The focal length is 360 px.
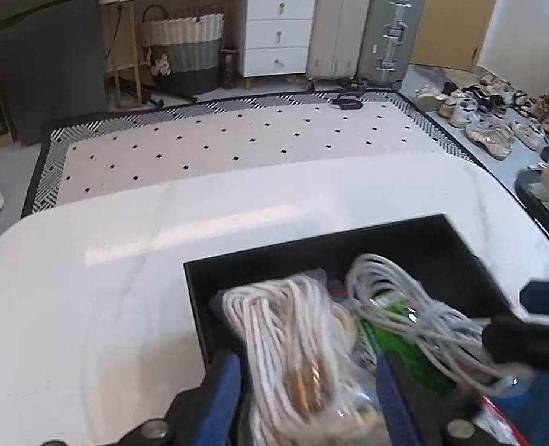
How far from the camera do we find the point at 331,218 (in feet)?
1.015

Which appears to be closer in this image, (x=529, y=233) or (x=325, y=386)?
(x=325, y=386)

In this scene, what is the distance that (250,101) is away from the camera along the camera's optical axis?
1648 mm

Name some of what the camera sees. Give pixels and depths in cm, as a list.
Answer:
- white marble table [86, 299]: 23.7 cm
- black tray [251, 268]: 19.2 cm

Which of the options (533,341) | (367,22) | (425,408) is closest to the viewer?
(425,408)

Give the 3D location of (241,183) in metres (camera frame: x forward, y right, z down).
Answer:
(0.335, -0.031, -0.037)

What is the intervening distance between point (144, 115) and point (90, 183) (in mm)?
495

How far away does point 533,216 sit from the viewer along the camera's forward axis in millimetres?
607

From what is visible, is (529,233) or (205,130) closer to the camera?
(529,233)

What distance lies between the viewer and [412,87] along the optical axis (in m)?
1.937

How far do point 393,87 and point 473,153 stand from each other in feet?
2.070

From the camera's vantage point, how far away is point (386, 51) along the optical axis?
5.607 feet

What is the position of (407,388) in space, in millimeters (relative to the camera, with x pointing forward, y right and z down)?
(85, 35, 44)

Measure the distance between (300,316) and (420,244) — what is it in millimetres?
104

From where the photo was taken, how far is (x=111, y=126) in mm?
1466

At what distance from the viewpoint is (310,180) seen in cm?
34.5

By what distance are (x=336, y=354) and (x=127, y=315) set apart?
6.07 inches

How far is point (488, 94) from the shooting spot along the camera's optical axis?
6.978 ft
